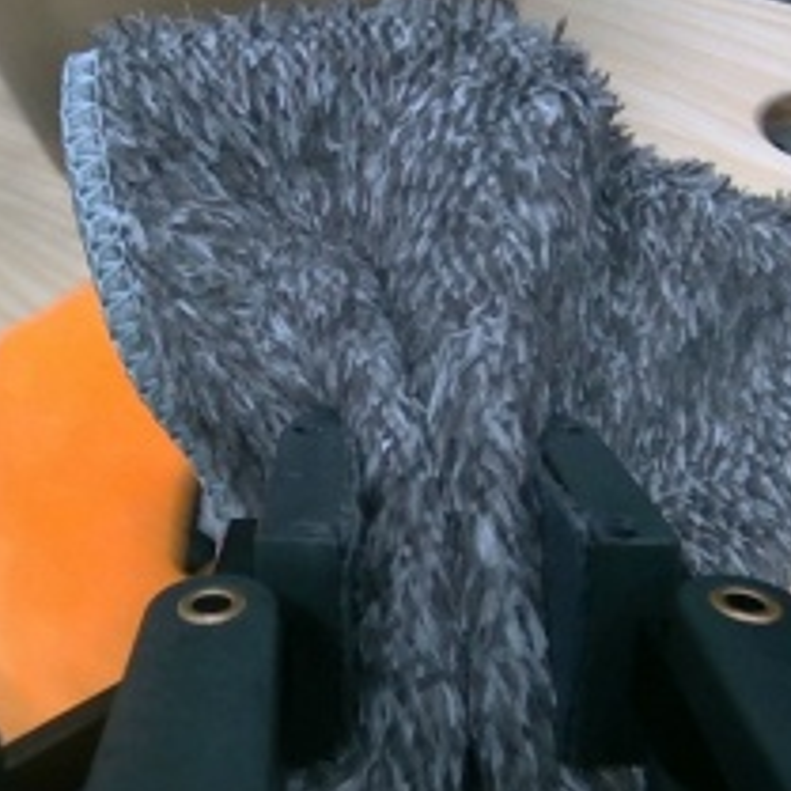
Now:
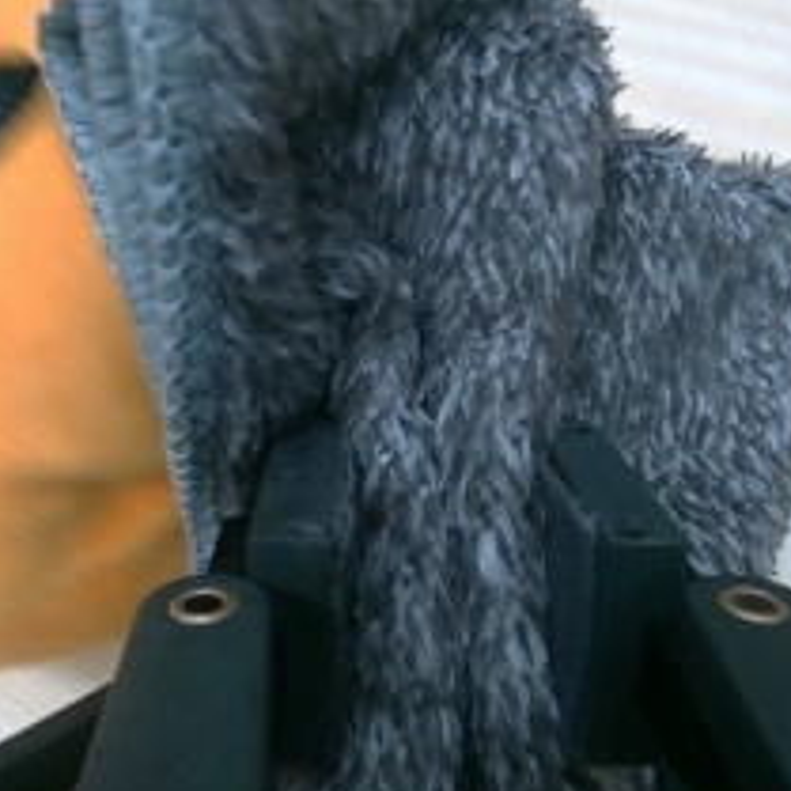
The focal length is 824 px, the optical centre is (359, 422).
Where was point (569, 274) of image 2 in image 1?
moved
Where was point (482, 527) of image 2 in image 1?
moved
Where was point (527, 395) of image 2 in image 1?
moved
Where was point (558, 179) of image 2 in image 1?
moved
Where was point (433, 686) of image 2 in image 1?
moved
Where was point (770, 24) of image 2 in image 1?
out of view
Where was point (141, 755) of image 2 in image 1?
on the gripper
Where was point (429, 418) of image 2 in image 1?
moved
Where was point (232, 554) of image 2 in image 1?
on the gripper
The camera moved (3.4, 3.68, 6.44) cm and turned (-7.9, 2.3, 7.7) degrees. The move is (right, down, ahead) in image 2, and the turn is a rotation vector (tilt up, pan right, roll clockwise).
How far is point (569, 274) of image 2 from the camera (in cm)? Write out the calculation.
Match in image 1: it moved, so can't triangulate
Depth ≈ 9.6 cm
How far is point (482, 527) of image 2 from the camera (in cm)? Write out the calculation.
Match in image 1: it moved, so can't triangulate
Depth ≈ 8.6 cm
